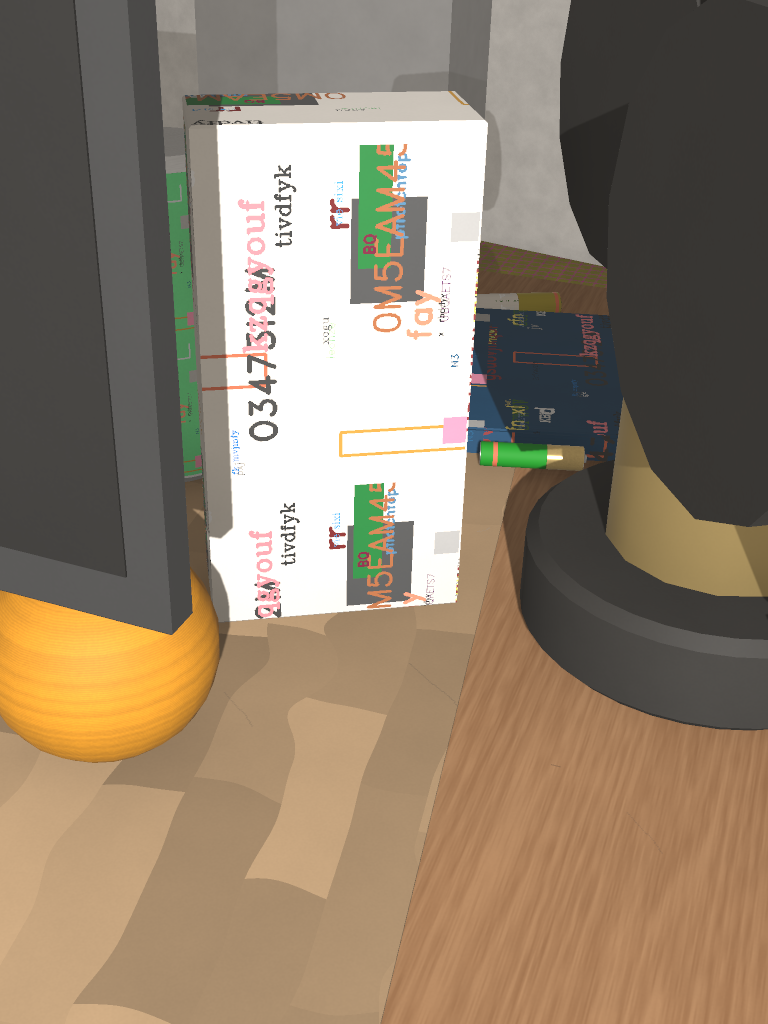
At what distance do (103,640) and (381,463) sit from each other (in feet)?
0.391

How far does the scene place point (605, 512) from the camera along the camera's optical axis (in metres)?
0.447

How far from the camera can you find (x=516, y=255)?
12.003ft

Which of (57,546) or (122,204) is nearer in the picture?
(122,204)

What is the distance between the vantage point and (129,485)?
0.230 metres

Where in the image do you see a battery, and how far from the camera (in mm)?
[532,456], 539 mm

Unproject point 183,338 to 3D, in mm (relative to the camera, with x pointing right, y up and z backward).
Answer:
(-77, 67, -492)

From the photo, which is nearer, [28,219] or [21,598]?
[28,219]

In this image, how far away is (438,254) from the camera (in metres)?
0.388

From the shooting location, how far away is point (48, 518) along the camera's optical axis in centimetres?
24.1

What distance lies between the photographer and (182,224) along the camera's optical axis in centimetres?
47.0

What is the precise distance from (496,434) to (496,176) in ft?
10.659

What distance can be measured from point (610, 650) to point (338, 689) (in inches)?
3.45

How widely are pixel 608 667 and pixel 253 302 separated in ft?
0.520

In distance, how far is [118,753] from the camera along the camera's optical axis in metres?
0.359

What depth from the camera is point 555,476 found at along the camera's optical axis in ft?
1.780

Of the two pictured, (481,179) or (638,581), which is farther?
(638,581)

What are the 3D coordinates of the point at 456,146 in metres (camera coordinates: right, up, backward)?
(0.021, 0.107, -0.372)
